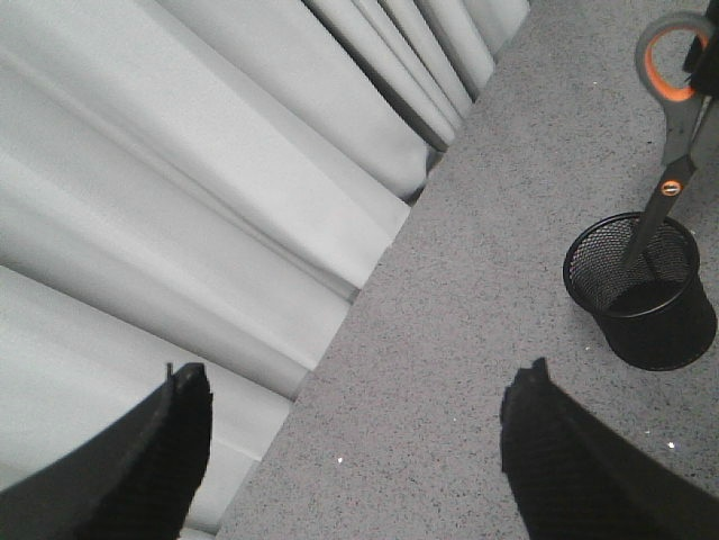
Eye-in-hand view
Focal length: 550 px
Aligning the claw with the scissors at pixel (682, 104) in the gripper's frame takes 0.182 m right and 0.038 m up.
Only counting the approach direction, the scissors at pixel (682, 104) are forward of the fingertip plane by 0.219 m.
